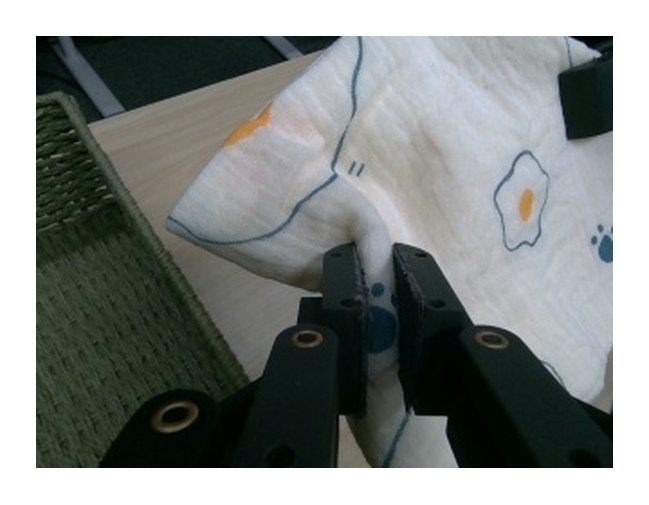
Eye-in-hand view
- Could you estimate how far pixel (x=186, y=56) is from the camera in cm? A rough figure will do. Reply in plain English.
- The camera is 161 cm from pixel (x=186, y=56).
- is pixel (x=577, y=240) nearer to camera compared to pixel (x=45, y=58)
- Yep.
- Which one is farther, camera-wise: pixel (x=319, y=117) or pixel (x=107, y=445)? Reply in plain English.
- The more distant is pixel (x=107, y=445).
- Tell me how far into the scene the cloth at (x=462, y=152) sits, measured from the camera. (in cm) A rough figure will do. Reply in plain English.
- The depth is 11 cm.
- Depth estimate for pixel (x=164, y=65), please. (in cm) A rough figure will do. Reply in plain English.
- About 156 cm.
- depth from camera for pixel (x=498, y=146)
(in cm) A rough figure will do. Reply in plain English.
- Roughly 11 cm.
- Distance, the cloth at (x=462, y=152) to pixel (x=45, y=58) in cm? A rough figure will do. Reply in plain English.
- I'd say 185 cm.
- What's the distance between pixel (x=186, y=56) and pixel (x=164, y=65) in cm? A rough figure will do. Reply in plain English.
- Best guess: 10 cm.
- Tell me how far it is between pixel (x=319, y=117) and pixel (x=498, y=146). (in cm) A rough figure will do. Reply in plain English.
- They're about 5 cm apart.
